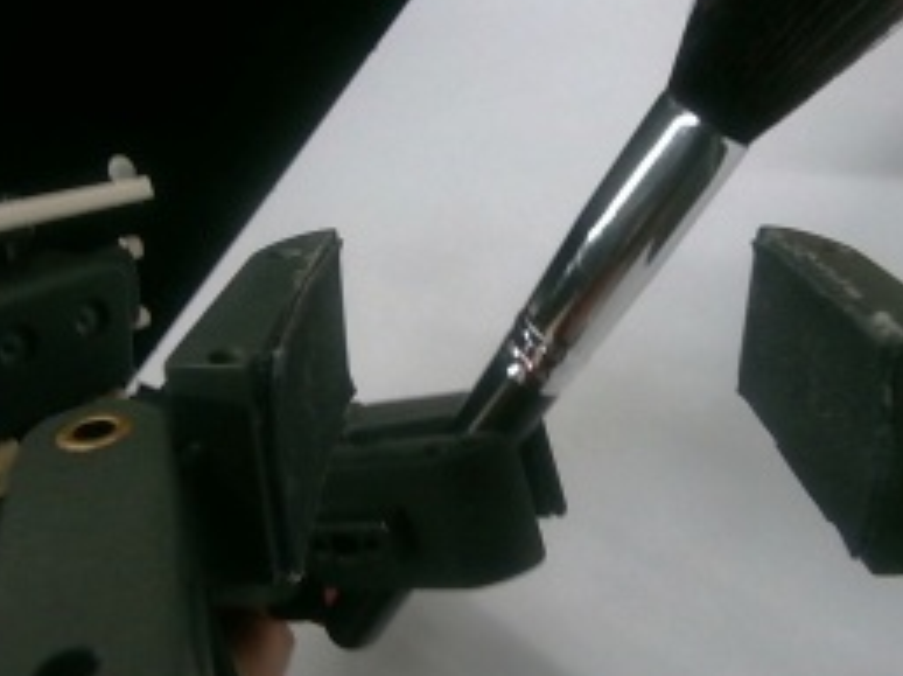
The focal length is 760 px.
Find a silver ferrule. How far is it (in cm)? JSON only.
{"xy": [677, 159], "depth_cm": 9.6}
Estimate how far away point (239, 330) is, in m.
0.079
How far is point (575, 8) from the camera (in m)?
0.400
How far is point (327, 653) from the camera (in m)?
0.261
